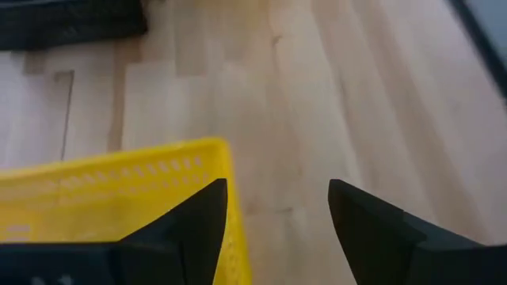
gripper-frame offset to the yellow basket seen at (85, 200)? Move 4.6 in left, 1.2 in down and 1.6 in forward.
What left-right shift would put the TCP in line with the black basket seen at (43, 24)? 6.5 in left, approximately.
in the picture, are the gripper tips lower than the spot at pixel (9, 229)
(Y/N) N.
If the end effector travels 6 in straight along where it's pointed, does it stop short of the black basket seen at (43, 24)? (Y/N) N
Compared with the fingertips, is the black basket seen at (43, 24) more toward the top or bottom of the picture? The black basket seen at (43, 24) is closer to the top edge than the fingertips.
